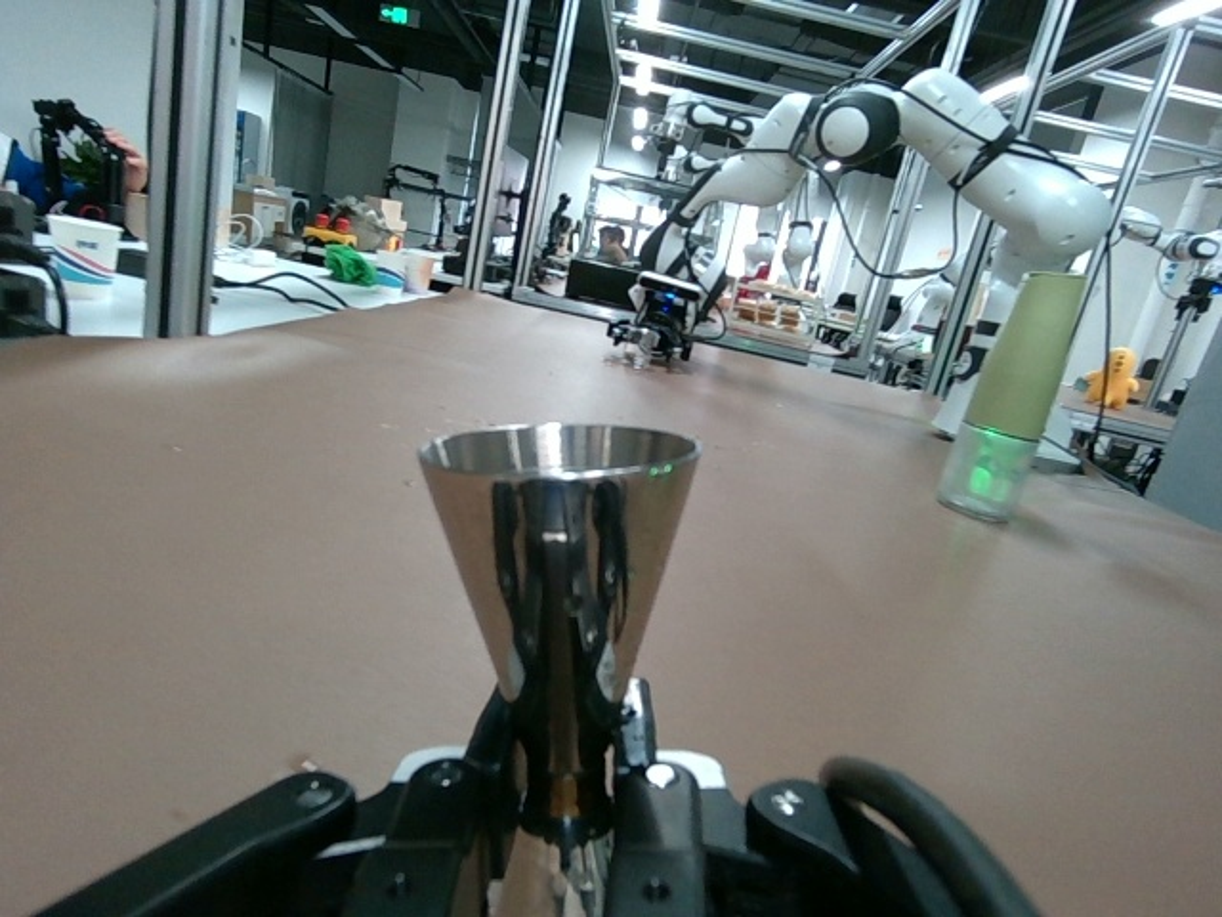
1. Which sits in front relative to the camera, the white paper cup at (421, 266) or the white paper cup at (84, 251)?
white paper cup at (84, 251)
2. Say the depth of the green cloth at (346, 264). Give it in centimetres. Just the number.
157.4
